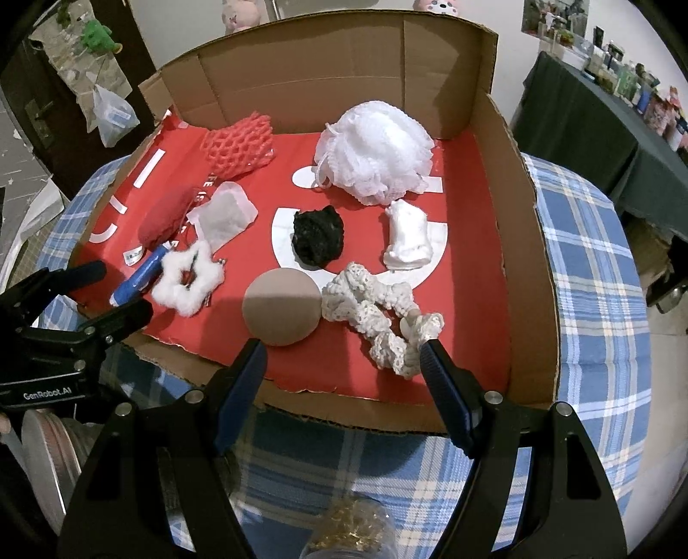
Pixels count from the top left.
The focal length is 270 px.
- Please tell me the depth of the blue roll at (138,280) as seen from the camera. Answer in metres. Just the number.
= 0.178
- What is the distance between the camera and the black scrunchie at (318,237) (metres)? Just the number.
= 0.159
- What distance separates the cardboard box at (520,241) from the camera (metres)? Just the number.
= 0.118
